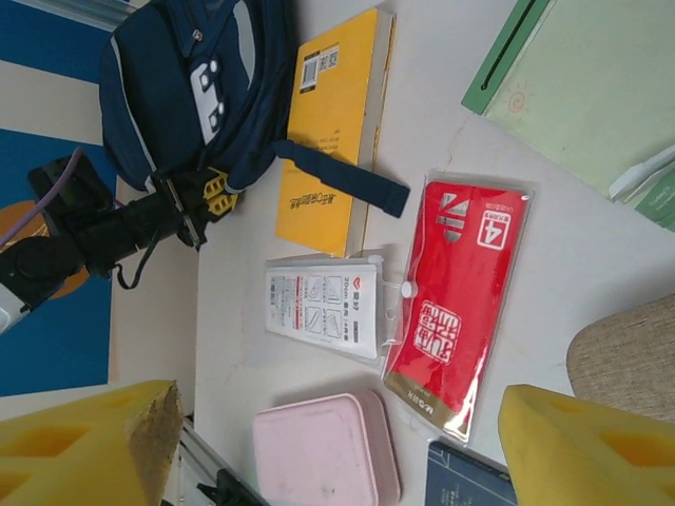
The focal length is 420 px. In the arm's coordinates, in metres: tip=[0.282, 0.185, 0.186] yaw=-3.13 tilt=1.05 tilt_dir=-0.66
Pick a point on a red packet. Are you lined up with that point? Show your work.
Red packet: pixel (459, 295)
Spot straight below the gripper: (609, 353)
Error right in the picture ≈ -0.096 m
Error up in the picture ≈ 0.024 m
Picture right, in the arm's axes = (cos(yaw), sin(yaw)) = (cos(-3.13), sin(-3.13)) = (-1.000, -0.012)
Picture up, in the arm's axes = (-sin(yaw), cos(yaw)) = (0.012, -1.000)
Move = error right × picture right + error up × picture up = -0.096 × (-1.000, -0.012) + 0.024 × (0.012, -1.000) = (0.096, -0.023) m
Target = tip + move = (0.282, 0.185) + (0.096, -0.023) = (0.378, 0.162) m
Length of the move = √(0.096² + (-0.023)²) = 0.099 m
Lined up (within 0.02 m)? 0.099 ≥ 0.02, so no
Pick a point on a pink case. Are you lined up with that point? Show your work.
Pink case: pixel (322, 453)
Spot straight below the gripper: (609, 353)
Error right in the picture ≈ -0.229 m
Error up in the picture ≈ -0.111 m
Picture right, in the arm's axes = (cos(yaw), sin(yaw)) = (cos(-3.13), sin(-3.13)) = (-1.000, -0.012)
Picture up, in the arm's axes = (-sin(yaw), cos(yaw)) = (0.012, -1.000)
Move = error right × picture right + error up × picture up = -0.229 × (-1.000, -0.012) + (-0.111) × (0.012, -1.000) = (0.228, 0.114) m
Target = tip + move = (0.282, 0.185) + (0.228, 0.114) = (0.510, 0.299) m
Length of the move = √(0.228² + 0.114²) = 0.255 m
Lined up (within 0.02 m)? 0.255 ≥ 0.02, so no
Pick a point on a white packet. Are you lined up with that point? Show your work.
White packet: pixel (322, 306)
Spot straight below the gripper: (609, 353)
Error right in the picture ≈ -0.255 m
Error up in the picture ≈ 0.014 m
Picture right, in the arm's axes = (cos(yaw), sin(yaw)) = (cos(-3.13), sin(-3.13)) = (-1.000, -0.012)
Picture up, in the arm's axes = (-sin(yaw), cos(yaw)) = (0.012, -1.000)
Move = error right × picture right + error up × picture up = -0.255 × (-1.000, -0.012) + 0.014 × (0.012, -1.000) = (0.255, -0.011) m
Target = tip + move = (0.282, 0.185) + (0.255, -0.011) = (0.537, 0.174) m
Length of the move = √(0.255² + (-0.011)²) = 0.255 m
Lined up (within 0.02 m)? 0.255 ≥ 0.02, so no
